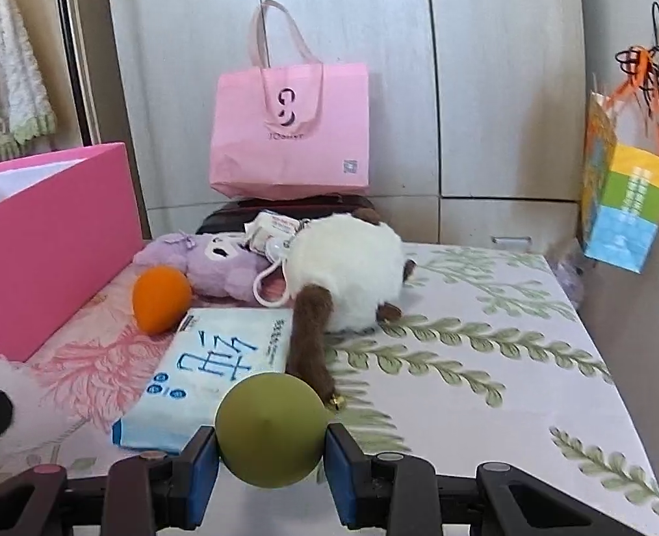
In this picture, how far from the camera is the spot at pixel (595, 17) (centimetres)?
84.3 cm
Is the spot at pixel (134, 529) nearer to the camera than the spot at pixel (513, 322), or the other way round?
the spot at pixel (134, 529)
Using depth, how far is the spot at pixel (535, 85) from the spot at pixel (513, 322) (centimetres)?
83.9 cm
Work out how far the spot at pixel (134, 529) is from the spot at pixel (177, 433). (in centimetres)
14.9 cm
